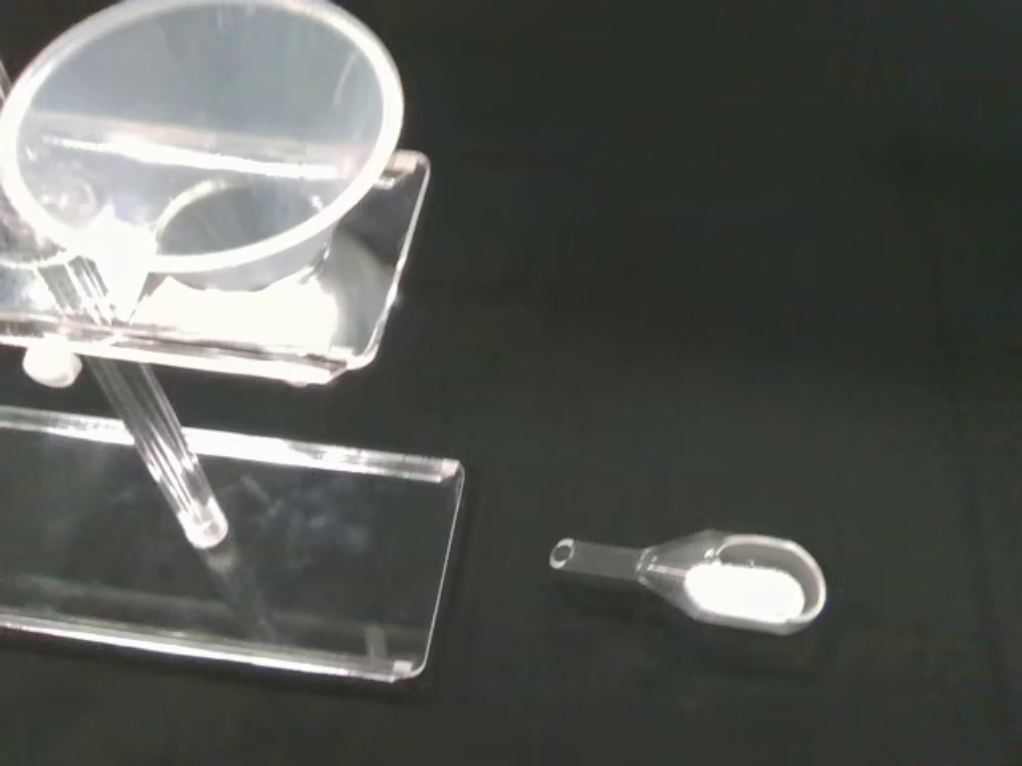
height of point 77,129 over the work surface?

About 20.7 centimetres

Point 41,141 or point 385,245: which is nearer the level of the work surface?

Point 385,245

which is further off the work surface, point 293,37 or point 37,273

Point 293,37

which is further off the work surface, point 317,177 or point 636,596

Point 317,177

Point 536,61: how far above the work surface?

About 0.0 centimetres

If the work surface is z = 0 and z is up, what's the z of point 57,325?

About 17.8 centimetres

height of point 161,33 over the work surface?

About 22.0 centimetres

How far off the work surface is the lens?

About 36.3 centimetres

